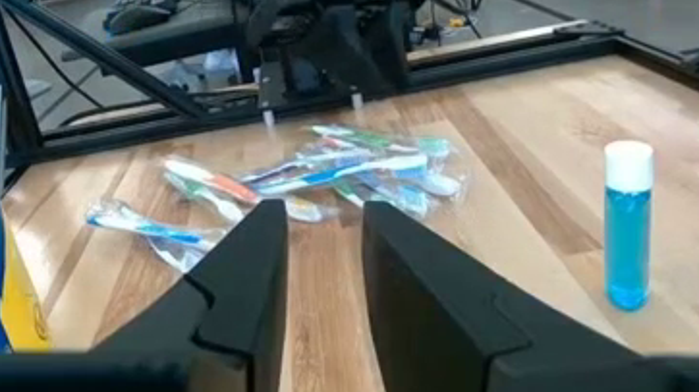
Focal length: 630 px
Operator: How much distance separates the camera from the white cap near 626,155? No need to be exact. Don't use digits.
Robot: thirty-two centimetres
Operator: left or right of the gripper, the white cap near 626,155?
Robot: right
